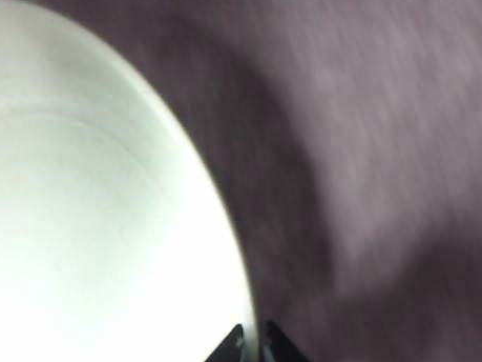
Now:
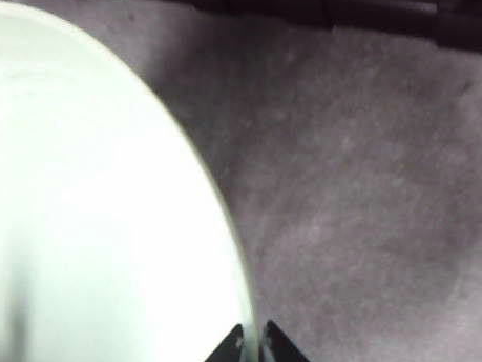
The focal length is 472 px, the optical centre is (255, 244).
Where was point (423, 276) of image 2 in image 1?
out of view
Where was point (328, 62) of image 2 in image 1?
out of view
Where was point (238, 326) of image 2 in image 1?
on the gripper
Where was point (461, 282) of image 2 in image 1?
out of view
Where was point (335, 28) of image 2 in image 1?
out of view
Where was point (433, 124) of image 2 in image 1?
out of view
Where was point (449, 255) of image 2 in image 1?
out of view
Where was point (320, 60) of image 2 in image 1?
out of view
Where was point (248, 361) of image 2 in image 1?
on the gripper
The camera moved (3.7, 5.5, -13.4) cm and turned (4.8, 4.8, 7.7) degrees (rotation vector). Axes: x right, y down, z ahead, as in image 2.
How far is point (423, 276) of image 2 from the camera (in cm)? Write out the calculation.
Same point in image 1: out of view, so can't triangulate
Depth by eye ≈ 21.6 cm
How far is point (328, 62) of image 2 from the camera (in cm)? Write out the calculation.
Same point in image 1: out of view, so can't triangulate
Depth by eye ≈ 23.1 cm
